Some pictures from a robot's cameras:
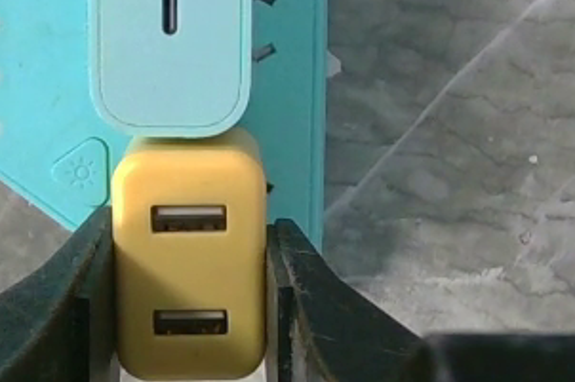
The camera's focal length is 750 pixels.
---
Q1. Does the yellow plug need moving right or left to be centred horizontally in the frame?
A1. right

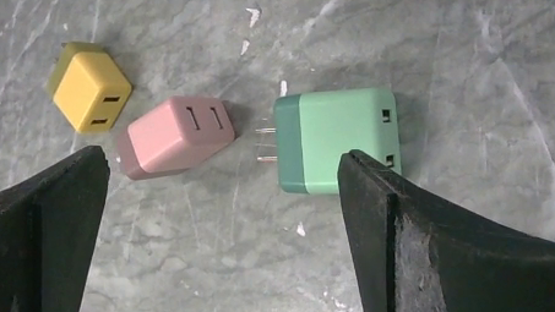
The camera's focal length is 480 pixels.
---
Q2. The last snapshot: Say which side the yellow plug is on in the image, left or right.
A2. left

